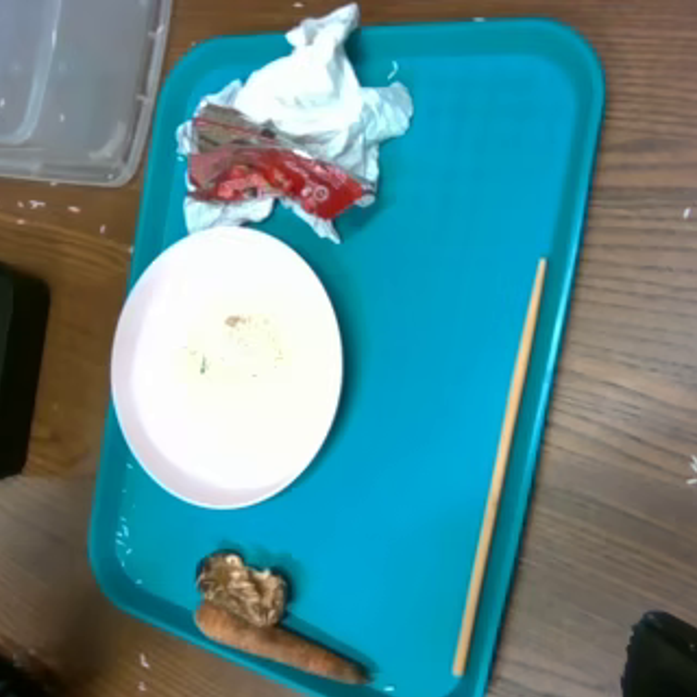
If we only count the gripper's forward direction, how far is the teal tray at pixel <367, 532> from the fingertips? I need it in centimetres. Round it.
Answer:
29 cm
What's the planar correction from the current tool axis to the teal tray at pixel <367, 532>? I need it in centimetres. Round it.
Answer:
5 cm right and 19 cm down
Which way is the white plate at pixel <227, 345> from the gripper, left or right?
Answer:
left
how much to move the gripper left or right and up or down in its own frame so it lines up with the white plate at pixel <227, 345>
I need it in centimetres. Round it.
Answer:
4 cm left and 10 cm down
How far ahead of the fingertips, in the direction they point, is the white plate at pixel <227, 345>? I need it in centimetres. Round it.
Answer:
37 cm
